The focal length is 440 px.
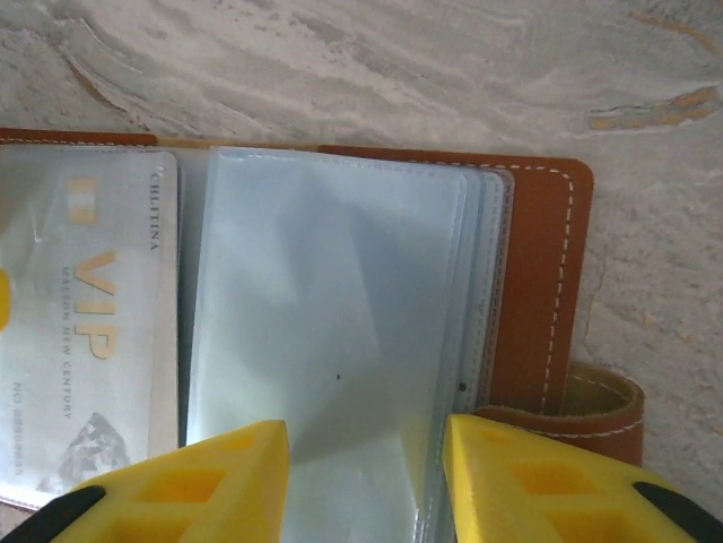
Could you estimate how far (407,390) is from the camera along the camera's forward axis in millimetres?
91

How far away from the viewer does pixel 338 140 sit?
104mm

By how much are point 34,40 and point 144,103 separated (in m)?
0.040

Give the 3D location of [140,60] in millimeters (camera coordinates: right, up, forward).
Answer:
(-58, 55, 114)

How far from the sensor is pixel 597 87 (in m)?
0.091

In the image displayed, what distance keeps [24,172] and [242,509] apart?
0.104m

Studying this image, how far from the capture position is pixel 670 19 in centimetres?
8.8

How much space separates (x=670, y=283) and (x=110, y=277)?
0.413 ft

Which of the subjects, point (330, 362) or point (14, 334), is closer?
point (330, 362)

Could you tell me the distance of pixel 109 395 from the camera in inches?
4.25

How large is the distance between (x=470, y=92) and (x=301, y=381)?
2.88 inches

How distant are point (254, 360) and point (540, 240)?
0.065 metres

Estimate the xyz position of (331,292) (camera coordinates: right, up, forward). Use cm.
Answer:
(-0.7, -0.4, 9.3)

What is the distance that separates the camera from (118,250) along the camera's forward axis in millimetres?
106

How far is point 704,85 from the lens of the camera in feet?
0.285

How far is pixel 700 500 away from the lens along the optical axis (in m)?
0.090

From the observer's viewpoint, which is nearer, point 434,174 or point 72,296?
point 434,174

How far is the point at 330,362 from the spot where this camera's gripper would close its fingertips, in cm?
1.8

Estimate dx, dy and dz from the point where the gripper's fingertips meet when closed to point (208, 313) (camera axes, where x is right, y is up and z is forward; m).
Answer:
(-0.036, 0.026, 0.005)

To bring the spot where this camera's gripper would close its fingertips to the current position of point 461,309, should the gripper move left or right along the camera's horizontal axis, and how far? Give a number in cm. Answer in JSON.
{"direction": "right", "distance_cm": 1.9}

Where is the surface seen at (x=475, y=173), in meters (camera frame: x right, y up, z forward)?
(0.022, 0.019, 0.086)

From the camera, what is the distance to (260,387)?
9.7 cm

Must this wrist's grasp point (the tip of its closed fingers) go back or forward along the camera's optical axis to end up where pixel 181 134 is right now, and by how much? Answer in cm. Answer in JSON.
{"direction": "forward", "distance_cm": 2.0}
